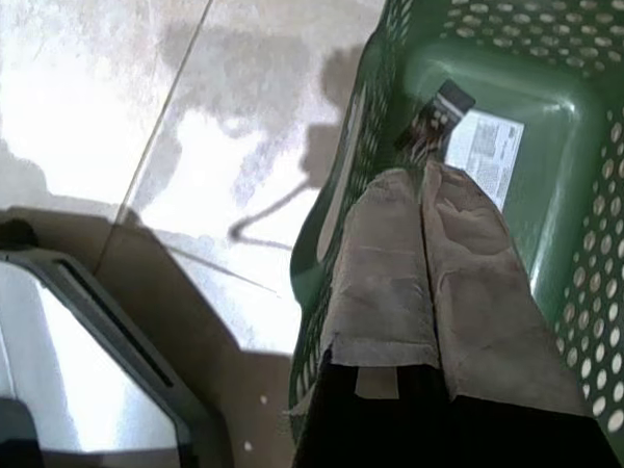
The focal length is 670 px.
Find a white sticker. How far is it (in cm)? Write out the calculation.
Location: (487, 135)
Endpoints: (447, 149), (513, 167)
Span in pixels = √((513 - 447)² + (167 - 149)²) = 68 px
Physical span ≈ 7.3 cm
Depth = focal length × physical span / span in pixels = 670 × 7.3 / 68 = 71.9 cm
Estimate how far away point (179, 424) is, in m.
0.467
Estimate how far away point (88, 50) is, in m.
0.690
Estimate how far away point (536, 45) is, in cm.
64.4
